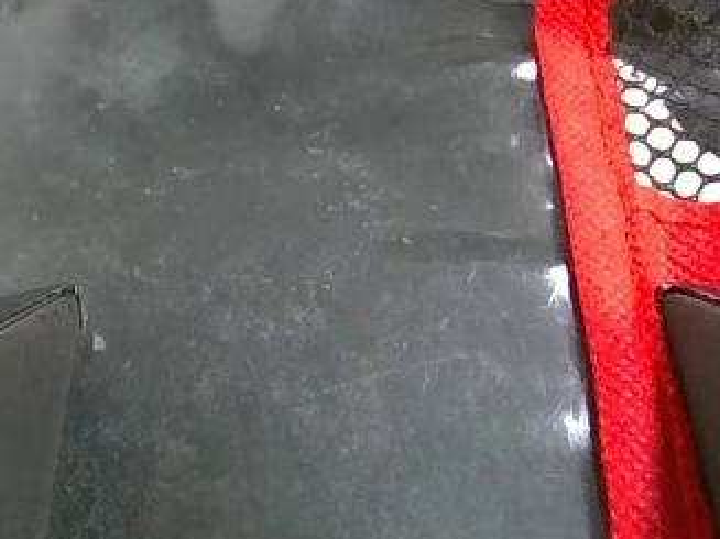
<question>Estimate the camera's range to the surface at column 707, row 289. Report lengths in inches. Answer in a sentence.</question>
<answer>Measured from the camera, the surface at column 707, row 289 is 4.1 inches away.</answer>
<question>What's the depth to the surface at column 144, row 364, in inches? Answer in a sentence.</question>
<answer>The camera sees the surface at column 144, row 364 at a depth of 4.2 inches.</answer>
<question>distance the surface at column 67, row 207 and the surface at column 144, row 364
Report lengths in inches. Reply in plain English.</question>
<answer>Straight-line distance, the surface at column 67, row 207 to the surface at column 144, row 364: 1.1 inches.</answer>
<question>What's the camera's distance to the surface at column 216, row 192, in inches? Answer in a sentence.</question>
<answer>Relative to the camera, the surface at column 216, row 192 sits at a depth of 4.7 inches.</answer>
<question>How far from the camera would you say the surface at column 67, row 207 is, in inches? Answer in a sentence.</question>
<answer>From the lens, the surface at column 67, row 207 is about 4.7 inches away.</answer>
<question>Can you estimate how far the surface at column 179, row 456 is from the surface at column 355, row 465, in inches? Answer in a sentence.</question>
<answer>The 3D distance between the surface at column 355, row 465 and the surface at column 179, row 456 comes to 0.8 inches.</answer>
